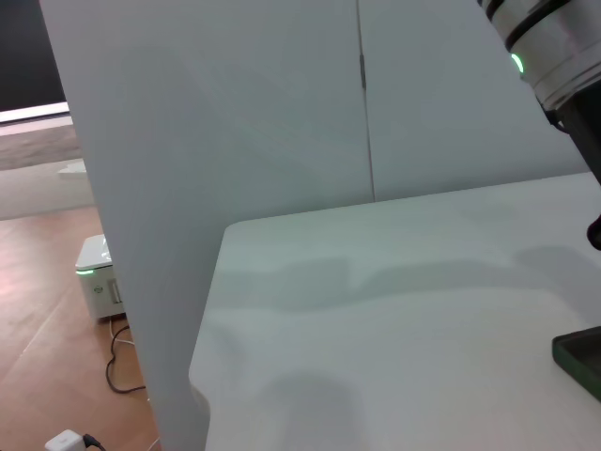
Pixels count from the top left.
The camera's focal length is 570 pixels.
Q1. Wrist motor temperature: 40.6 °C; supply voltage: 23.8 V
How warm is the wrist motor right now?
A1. The wrist motor is at 40.6 °C.

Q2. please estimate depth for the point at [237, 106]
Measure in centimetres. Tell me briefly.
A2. Relative to the camera, the point at [237, 106] sits at a depth of 74.9 cm.

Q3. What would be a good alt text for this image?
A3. A nearly empty white table beside pale grey panels, with part of a silver and black device at the upper right.

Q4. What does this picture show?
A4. It shows a white table against pale grey panels, with part of a machine on the right and a reddish-brown floor with a white box on the left.

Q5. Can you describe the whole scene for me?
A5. A mostly bare white tabletop stands against pale grey panels, with soft shadows falling across it. Part of a silver and black device with a green light reaches in at the upper right, and the edge of a dark green tray-like object shows at the lower right. To the left, beyond the panel, a white box with a green light and some cables sit on a reddish-brown floor.

